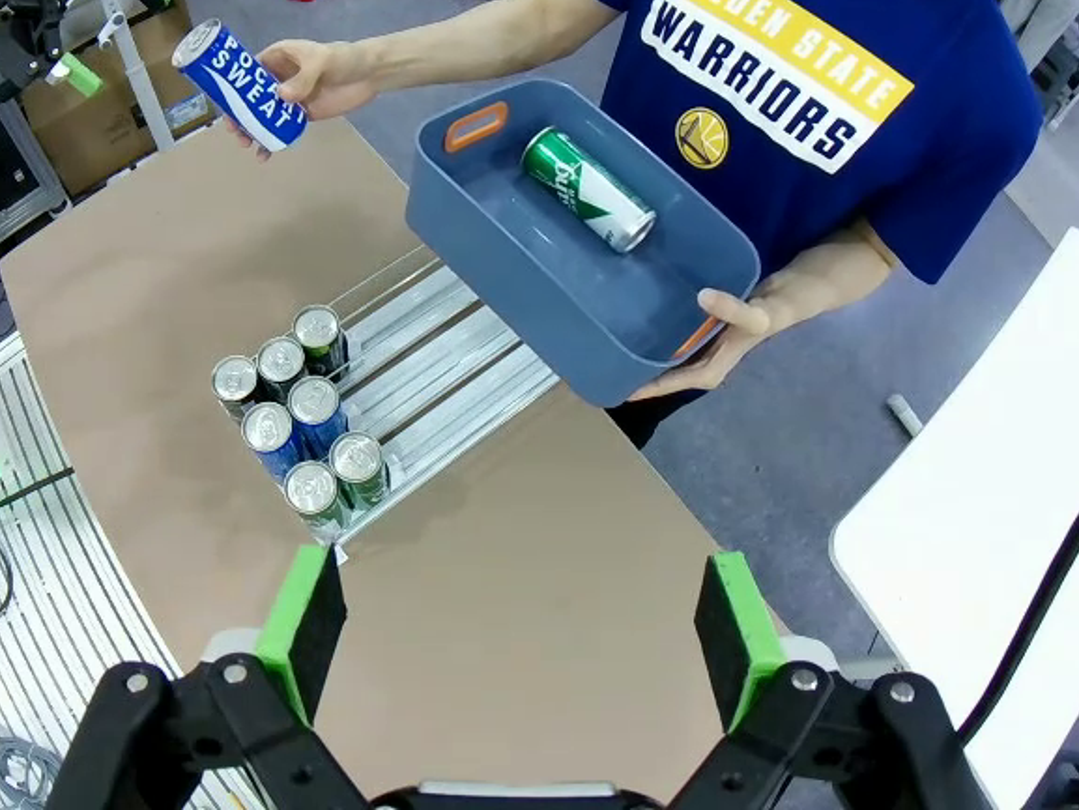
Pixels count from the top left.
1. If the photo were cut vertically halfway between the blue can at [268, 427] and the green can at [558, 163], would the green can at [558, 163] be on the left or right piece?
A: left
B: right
B
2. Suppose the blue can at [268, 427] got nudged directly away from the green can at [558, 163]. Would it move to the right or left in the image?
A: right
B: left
B
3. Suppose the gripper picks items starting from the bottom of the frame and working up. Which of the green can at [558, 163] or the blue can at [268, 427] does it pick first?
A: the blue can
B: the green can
A
